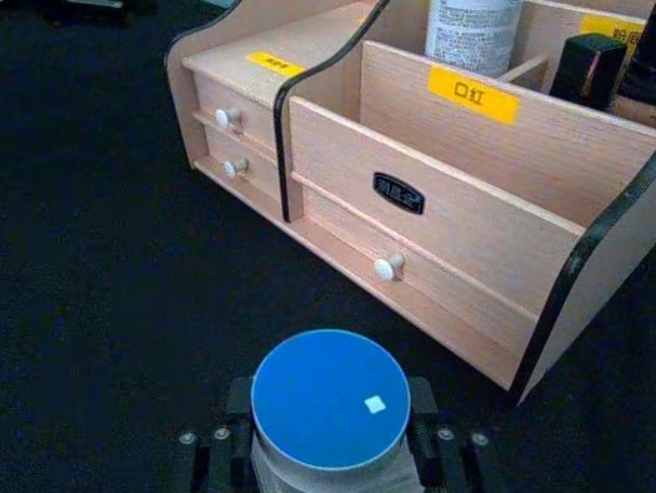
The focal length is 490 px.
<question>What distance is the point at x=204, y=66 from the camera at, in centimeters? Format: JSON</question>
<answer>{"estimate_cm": 31.0}</answer>
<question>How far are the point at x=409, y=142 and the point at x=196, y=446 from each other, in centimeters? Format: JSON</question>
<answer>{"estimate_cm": 21.2}</answer>
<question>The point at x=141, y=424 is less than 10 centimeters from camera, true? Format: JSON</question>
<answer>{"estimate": false}</answer>
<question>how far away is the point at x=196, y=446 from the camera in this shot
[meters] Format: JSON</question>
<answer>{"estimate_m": 0.133}</answer>
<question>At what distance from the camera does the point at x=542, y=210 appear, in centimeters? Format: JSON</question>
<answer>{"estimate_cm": 18.5}</answer>
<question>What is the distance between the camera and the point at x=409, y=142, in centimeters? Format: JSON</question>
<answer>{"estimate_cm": 28.9}</answer>
